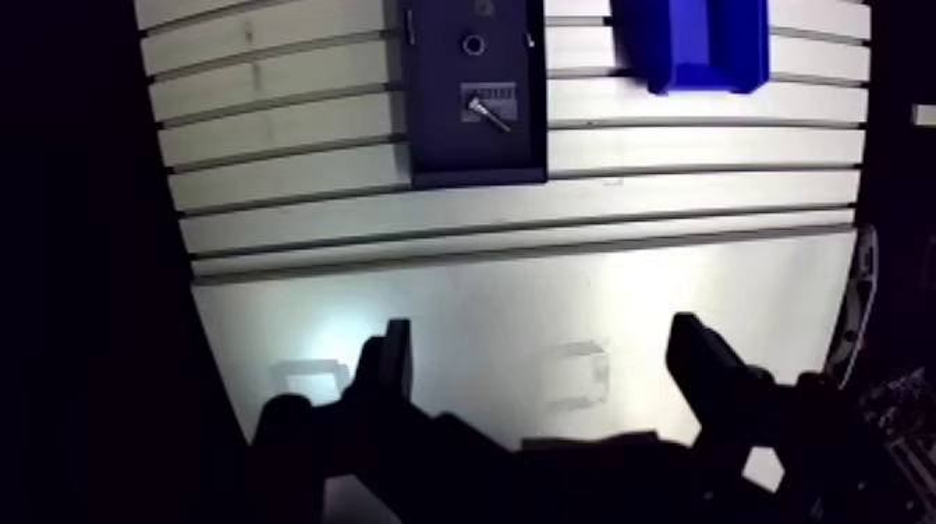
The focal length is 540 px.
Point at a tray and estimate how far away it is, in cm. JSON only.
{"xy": [445, 152], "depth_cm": 49.2}
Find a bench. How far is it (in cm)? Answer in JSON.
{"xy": [557, 266], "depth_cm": 53.8}
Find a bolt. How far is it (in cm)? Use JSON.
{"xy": [488, 113], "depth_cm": 46.8}
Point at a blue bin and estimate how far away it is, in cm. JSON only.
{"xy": [698, 57], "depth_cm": 45.1}
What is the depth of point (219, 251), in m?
0.546
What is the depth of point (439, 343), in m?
0.575
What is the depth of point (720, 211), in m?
0.524
